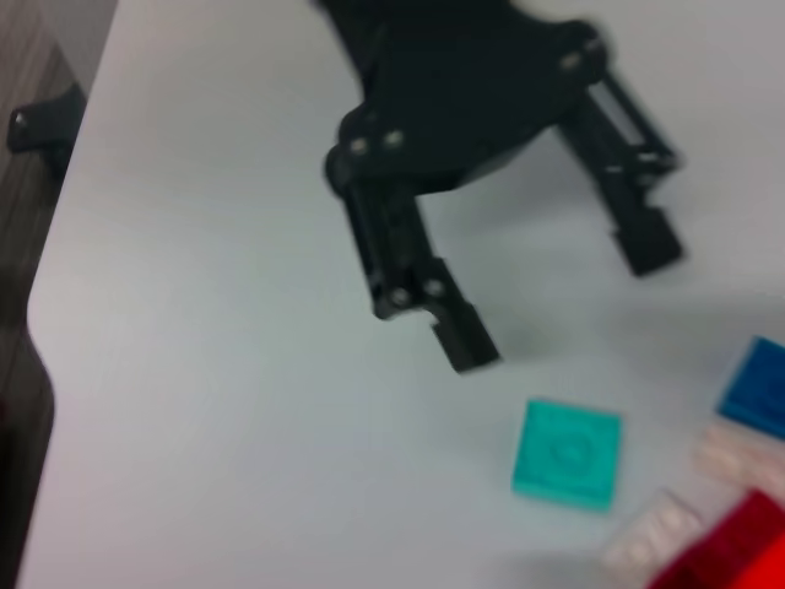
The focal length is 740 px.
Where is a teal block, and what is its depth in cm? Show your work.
Position in the image: (568, 453)
Edges: (520, 445), (617, 464)
Apparent size = √((617 − 520)² + (464 − 445)²) = 99 px
Real size ≈ 3.1 cm
Distance = focal length × real size ÷ apparent size = 740 × 3.1 ÷ 99 = 23.2 cm
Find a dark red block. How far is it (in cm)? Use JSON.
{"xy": [745, 534], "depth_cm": 22.3}
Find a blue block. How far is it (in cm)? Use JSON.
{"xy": [753, 404], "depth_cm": 24.4}
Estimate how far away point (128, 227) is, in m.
0.324
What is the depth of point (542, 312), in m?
0.283
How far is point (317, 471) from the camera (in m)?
0.256
